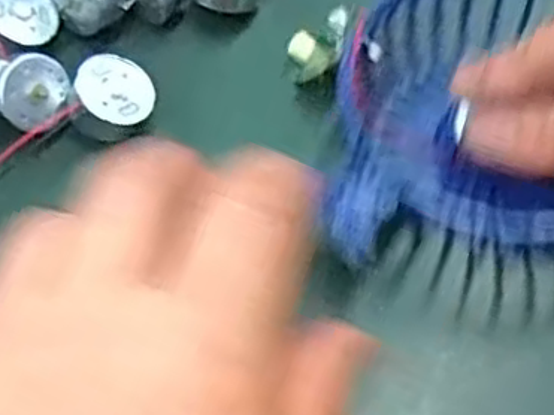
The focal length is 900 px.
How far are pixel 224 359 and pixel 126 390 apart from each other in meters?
0.017

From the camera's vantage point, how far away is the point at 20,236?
0.594 ft

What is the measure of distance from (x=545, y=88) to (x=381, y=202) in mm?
55

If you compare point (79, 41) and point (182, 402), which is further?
point (79, 41)

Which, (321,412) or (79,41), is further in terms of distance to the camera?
(79,41)

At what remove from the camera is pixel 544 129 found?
0.245m

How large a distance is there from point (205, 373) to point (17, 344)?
0.035m

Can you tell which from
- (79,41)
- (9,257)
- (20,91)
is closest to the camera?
(9,257)

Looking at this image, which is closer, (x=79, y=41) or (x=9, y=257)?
(x=9, y=257)

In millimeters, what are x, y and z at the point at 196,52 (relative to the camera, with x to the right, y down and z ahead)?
(-27, -52, 300)

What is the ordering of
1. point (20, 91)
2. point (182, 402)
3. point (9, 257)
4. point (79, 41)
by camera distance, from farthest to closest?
point (79, 41) > point (20, 91) > point (9, 257) > point (182, 402)

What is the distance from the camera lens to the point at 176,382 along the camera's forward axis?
0.465ft

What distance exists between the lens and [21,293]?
0.539 feet

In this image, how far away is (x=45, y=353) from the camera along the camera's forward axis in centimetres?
14.9

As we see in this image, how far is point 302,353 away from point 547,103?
0.110 meters

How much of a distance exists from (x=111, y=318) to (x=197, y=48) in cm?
16.6

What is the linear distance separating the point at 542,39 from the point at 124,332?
6.03 inches

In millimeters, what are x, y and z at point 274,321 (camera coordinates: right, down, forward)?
(-1, 19, 153)

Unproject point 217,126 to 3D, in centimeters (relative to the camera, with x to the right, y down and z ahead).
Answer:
(-1.9, -2.6, 28.5)

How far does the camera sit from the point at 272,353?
0.150 m

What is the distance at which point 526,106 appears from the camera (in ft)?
0.824

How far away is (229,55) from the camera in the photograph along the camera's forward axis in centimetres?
30.0

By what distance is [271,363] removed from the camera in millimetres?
149
